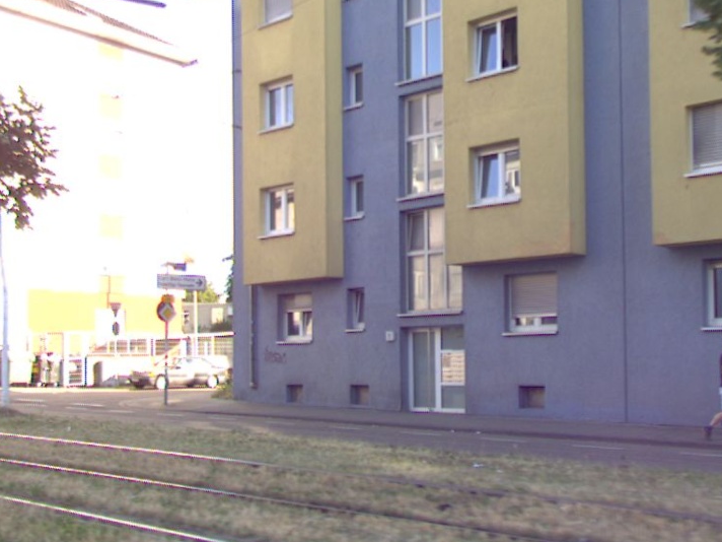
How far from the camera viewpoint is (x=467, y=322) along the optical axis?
23.0 m

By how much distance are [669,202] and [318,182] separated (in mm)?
9852

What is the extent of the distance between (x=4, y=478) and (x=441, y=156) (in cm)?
1583

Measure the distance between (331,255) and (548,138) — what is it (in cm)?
694

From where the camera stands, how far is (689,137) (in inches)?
740

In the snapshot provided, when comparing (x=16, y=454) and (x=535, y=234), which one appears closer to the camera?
(x=16, y=454)

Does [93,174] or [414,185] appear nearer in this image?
[414,185]

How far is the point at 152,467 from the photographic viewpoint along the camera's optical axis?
36.3 feet

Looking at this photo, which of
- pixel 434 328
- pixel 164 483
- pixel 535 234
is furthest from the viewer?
pixel 434 328

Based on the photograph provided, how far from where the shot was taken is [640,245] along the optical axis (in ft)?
65.4

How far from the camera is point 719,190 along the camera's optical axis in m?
18.2

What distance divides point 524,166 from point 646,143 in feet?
8.52

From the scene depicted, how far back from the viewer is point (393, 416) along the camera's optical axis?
958 inches

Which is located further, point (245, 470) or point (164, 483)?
point (245, 470)

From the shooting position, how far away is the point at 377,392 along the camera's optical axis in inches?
976

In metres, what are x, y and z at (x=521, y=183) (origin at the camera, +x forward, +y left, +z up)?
(21.99, -3.51, 1.85)

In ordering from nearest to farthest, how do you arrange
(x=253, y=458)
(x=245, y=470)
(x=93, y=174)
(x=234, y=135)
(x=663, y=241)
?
1. (x=245, y=470)
2. (x=253, y=458)
3. (x=663, y=241)
4. (x=234, y=135)
5. (x=93, y=174)

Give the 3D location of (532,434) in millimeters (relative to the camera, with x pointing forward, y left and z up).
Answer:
(20005, -3451, -3190)

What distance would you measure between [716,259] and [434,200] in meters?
7.25

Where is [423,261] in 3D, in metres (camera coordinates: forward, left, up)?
(24.31, -1.51, 0.22)

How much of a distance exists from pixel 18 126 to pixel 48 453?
891 cm

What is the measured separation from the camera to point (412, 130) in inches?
980

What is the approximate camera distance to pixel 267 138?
27479mm
